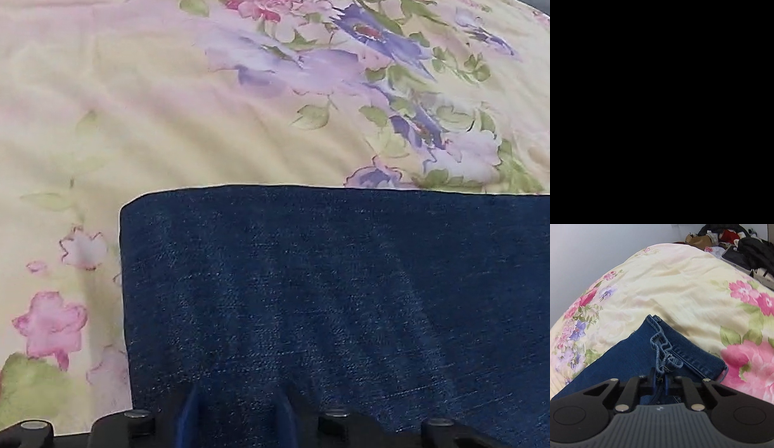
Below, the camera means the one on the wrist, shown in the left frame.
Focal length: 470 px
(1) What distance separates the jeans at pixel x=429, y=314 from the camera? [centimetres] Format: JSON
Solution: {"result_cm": 22.3}
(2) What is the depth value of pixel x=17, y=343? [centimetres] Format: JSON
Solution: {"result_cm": 17.2}
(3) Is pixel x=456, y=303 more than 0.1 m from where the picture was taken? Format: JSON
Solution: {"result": true}
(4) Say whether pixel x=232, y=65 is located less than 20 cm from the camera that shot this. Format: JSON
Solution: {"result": false}
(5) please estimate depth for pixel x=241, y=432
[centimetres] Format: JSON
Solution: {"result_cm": 15.4}
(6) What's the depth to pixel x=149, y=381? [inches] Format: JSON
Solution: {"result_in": 6.5}
